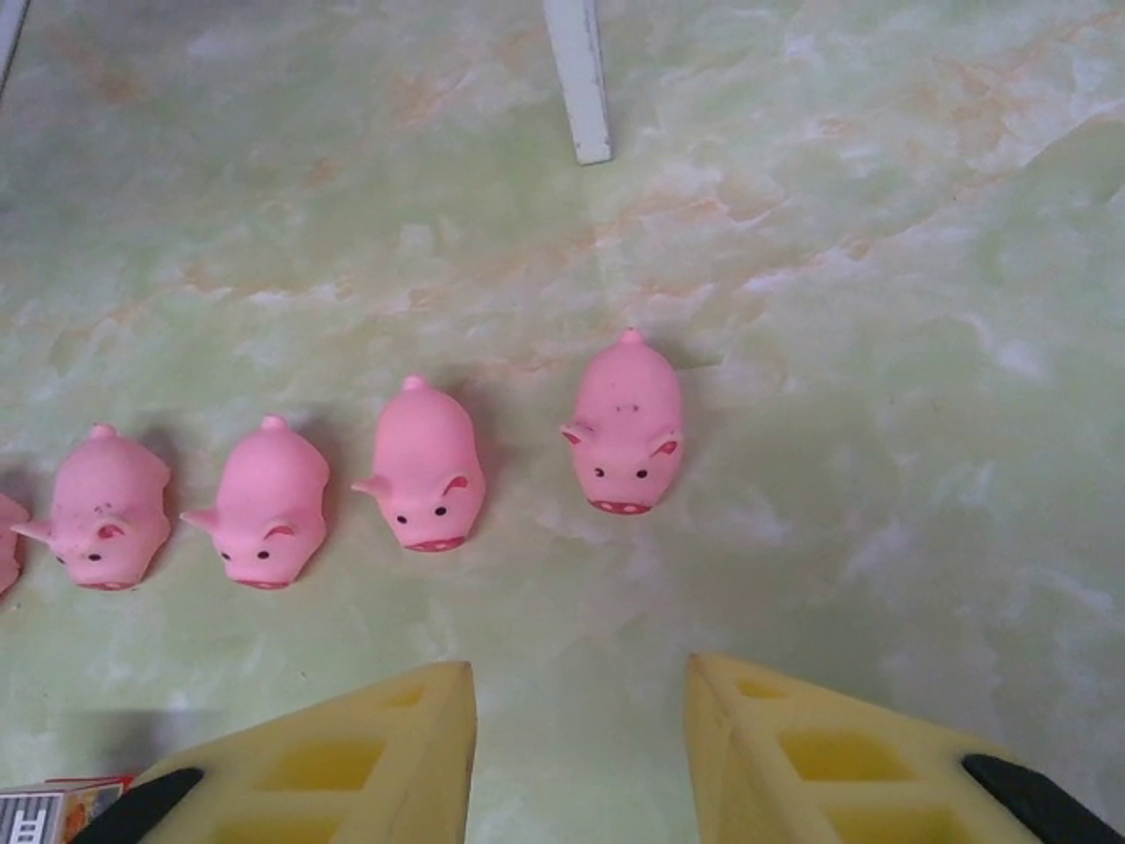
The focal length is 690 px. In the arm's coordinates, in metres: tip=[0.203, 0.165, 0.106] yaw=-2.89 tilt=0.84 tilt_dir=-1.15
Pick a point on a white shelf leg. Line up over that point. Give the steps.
White shelf leg: pixel (580, 80)
Going straight down, the gripper lands at: (649, 695)
Gap right in the image ≈ -0.006 m
Gap up in the image ≈ 0.176 m
Image right, in the arm's axes = (cos(yaw), sin(yaw)) = (cos(-2.89), sin(-2.89)) = (-0.969, -0.249)
Image up, in the arm's axes = (-sin(yaw), cos(yaw)) = (0.249, -0.969)
Move = gap right * image right + gap up * image up = -0.006 * (-0.969, -0.249) + 0.176 * (0.249, -0.969) = (0.050, -0.169) m
Goal = tip + move = (0.203, 0.165) + (0.050, -0.169) = (0.253, -0.004) m
Length of the move = sqrt(0.050^2 + (-0.169)^2) = 0.176 m
Lined up already (within 0.02 m)? 0.176 >= 0.02, so no
